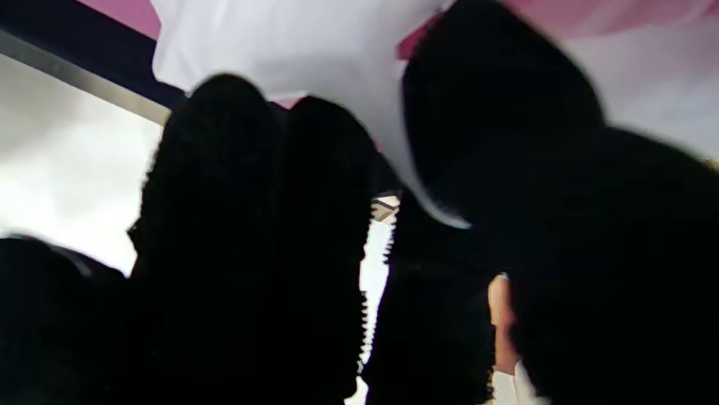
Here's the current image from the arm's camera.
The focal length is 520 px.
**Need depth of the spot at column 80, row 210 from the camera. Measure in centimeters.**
around 35.6 centimeters

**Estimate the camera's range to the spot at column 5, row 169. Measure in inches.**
around 12.9 inches

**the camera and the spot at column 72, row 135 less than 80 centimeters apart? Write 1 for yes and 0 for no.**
1

